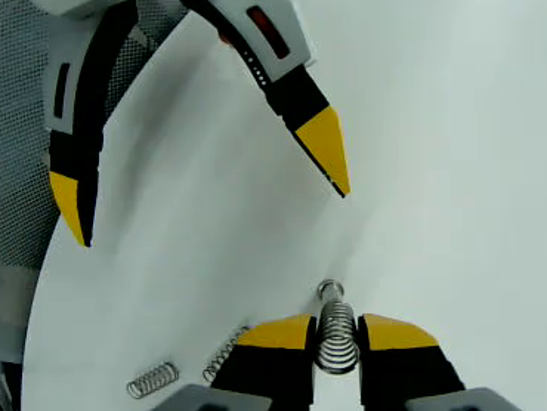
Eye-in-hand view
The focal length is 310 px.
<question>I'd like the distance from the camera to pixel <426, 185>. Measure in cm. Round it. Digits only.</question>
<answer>20</answer>
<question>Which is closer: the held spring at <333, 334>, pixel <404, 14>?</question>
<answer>held spring at <333, 334></answer>
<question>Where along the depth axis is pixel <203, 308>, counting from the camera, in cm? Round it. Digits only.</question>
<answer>22</answer>
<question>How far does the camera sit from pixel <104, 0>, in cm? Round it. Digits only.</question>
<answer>9</answer>
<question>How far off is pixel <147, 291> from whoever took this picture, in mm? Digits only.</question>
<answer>224</answer>
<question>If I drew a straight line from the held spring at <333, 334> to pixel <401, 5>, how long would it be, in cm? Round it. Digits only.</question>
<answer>27</answer>
